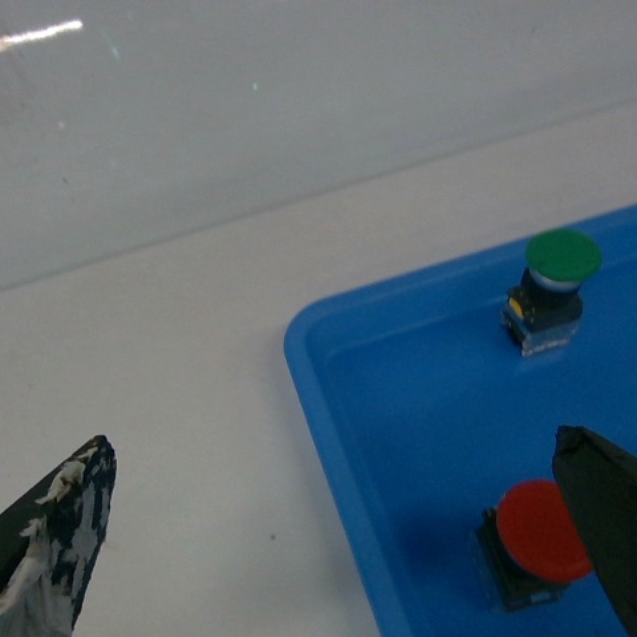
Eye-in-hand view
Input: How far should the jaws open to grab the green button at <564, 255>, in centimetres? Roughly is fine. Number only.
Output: 4
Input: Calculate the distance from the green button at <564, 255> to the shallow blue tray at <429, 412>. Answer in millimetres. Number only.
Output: 117
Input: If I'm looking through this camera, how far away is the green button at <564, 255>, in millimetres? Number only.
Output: 292
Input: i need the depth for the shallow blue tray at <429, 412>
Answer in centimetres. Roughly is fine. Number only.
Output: 33
